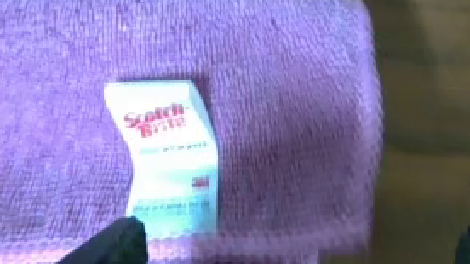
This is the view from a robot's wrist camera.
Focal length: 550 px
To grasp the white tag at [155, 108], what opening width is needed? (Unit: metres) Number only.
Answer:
0.019
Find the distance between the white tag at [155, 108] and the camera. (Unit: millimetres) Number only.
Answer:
119
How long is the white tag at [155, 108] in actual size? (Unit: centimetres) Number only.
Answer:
3.3
